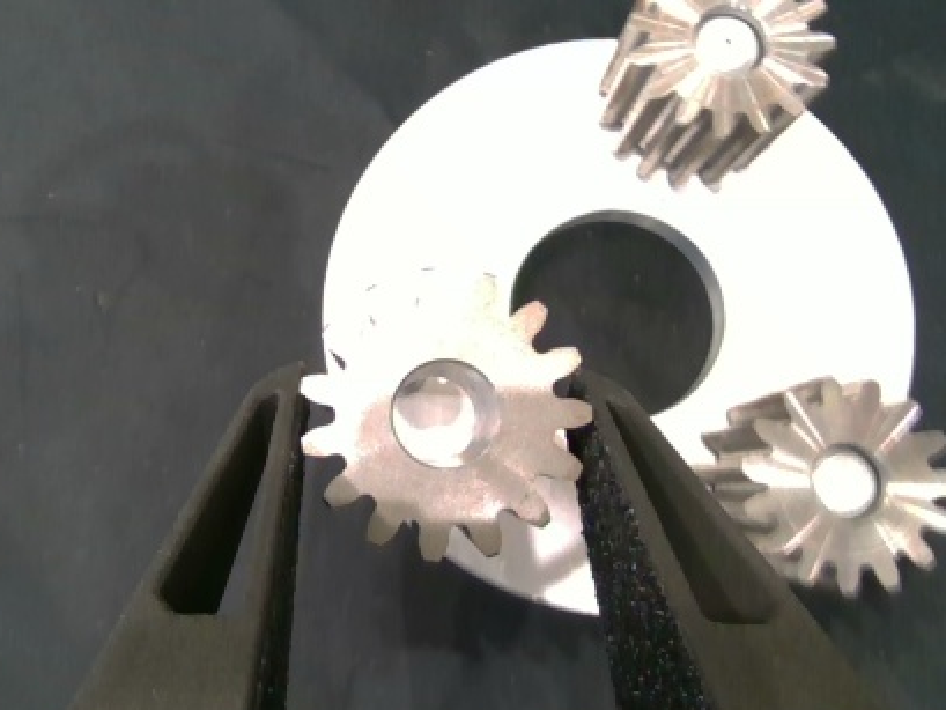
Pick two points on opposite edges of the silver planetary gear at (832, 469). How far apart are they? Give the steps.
Physical size: about 4.0 cm
Opposite edges: (771, 395), (909, 561)
Apparent size = sqrt((909 - 771)^2 + (561 - 395)^2) = 216 px
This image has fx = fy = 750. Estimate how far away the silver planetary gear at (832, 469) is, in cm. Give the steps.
Distance from the camera = focal length * physical size / apparent size = 750 * 4.0 / 216 = 13.9 cm
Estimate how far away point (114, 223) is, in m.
0.194
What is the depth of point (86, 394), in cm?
18.9
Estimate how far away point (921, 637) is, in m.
0.177
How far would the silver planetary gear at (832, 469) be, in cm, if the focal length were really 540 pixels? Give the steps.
Distance from the camera = focal length * physical size / apparent size = 540 * 4.0 / 216 = 10.0 cm
